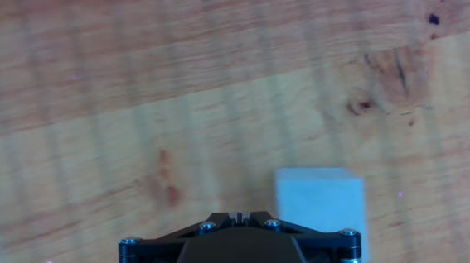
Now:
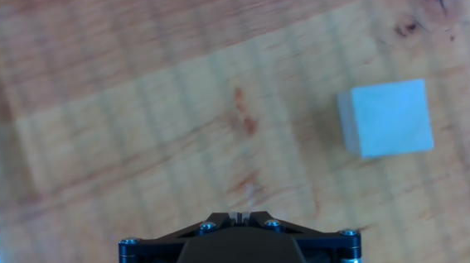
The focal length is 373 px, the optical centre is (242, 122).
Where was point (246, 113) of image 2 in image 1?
[170, 180]
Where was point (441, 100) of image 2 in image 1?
[391, 192]
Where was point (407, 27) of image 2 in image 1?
[360, 105]
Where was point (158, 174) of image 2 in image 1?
[61, 237]
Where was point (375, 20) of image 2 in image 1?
[326, 92]
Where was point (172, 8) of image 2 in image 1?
[99, 50]
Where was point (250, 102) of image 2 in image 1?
[176, 168]
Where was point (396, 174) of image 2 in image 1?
out of view
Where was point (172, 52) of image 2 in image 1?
[92, 100]
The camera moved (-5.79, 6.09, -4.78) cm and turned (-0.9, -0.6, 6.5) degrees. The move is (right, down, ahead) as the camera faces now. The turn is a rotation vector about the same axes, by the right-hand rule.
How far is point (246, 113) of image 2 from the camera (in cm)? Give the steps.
Match in image 1: (170, 180)
Lens distortion: small
With the camera's turn undone = (170, 180) rotated by (0.9, 0.6, -6.5) degrees = (181, 181)
Disparity in y = 181 − 113 = 68 px
Pixels from centre = 181 − 122 = 59 px
Depth = (focal length × move down − pixels from centre × move ahead) ÷ disparity = (373 × 6.09 − 59 × (-4.78)) ÷ 68 = (2271.57 − (-282.02)) ÷ 68 = 2553.59 ÷ 68 = 37.6 cm
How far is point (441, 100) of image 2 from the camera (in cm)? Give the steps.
Match in image 1: (391, 192)
Lens distortion: small
With the camera's turn undone = (391, 192) rotated by (0.9, 0.6, -6.5) degrees = (402, 169)
Disparity in y = 169 − 100 = 69 px
Pixels from centre = 169 − 122 = 47 px
Depth = (focal length × move down − pixels from centre × move ahead) ÷ disparity = (373 × 6.09 − 47 × (-4.78)) ÷ 69 = (2271.57 − (-224.66)) ÷ 69 = 2496.23 ÷ 69 = 36.2 cm
